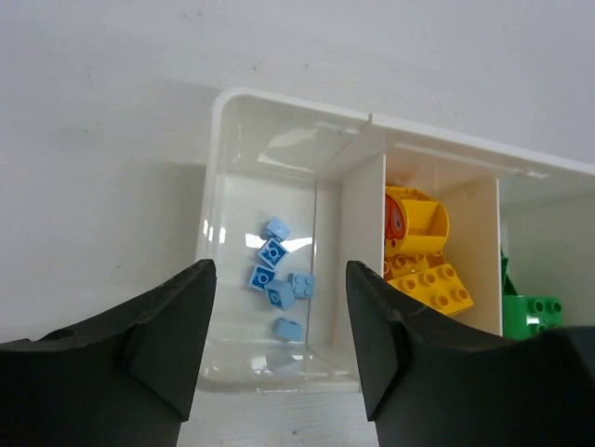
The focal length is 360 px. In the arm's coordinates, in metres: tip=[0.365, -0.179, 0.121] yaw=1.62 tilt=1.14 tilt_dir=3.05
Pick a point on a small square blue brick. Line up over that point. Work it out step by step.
Small square blue brick: pixel (288, 330)
Going straight down, the gripper lands at: (247, 286)
Error right in the picture ≈ 0.030 m
Error up in the picture ≈ -0.029 m
Picture right, in the arm's axes = (cos(yaw), sin(yaw)) = (cos(1.62), sin(1.62)) = (-0.049, 0.999)
Picture up, in the arm's axes = (-sin(yaw), cos(yaw)) = (-0.999, -0.049)
Move = error right × picture right + error up × picture up = 0.030 × (-0.049, 0.999) + (-0.029) × (-0.999, -0.049) = (0.028, 0.031) m
Goal = tip + move = (0.365, -0.179) + (0.028, 0.031) = (0.393, -0.148) m
Length of the move = √(0.028² + 0.031²) = 0.042 m
Lined up before moving (within 0.02 m)? 0.042 ≥ 0.02, so no
